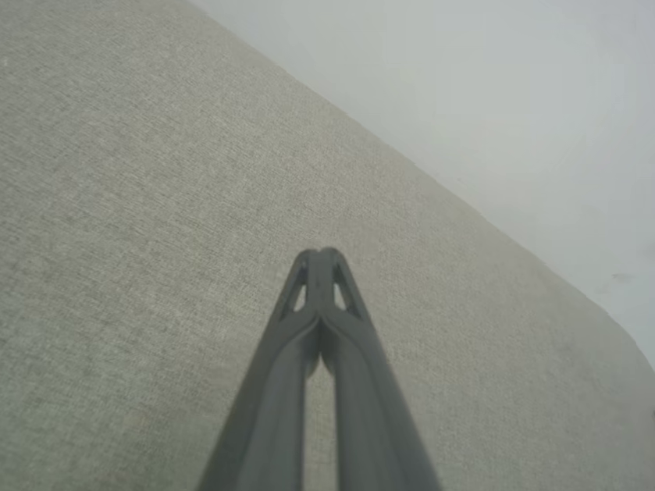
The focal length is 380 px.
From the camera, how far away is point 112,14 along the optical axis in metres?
0.293

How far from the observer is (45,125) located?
0.198 meters

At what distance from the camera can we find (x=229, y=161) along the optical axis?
26.4 cm

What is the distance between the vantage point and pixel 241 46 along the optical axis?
0.398 m

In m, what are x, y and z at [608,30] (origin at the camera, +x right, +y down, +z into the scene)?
(0.392, -0.301, 0.500)

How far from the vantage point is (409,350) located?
26.1 cm

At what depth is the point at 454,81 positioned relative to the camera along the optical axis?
575 millimetres

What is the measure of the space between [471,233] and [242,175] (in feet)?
0.923

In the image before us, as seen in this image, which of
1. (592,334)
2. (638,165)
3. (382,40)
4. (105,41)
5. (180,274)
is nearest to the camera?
(180,274)

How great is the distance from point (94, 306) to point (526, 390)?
0.317m

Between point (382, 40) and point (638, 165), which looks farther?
point (638, 165)

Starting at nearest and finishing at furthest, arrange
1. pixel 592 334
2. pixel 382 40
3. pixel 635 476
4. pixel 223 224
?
pixel 223 224, pixel 635 476, pixel 592 334, pixel 382 40

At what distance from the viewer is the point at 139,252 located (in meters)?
0.190

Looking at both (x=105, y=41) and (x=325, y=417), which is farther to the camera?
(x=105, y=41)

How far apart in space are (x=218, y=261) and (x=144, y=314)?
4.9 cm

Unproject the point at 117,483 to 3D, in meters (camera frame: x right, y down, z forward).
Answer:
(-0.078, 0.089, 0.143)

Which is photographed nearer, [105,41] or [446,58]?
[105,41]

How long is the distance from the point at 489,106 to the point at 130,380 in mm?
616

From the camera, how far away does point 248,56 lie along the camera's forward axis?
15.40 inches

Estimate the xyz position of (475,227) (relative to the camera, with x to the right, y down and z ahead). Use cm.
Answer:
(17.6, -2.2, 45.0)

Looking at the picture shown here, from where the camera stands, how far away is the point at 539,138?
2.025 ft

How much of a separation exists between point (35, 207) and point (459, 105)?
23.08 inches

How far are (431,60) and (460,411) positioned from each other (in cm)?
49.8
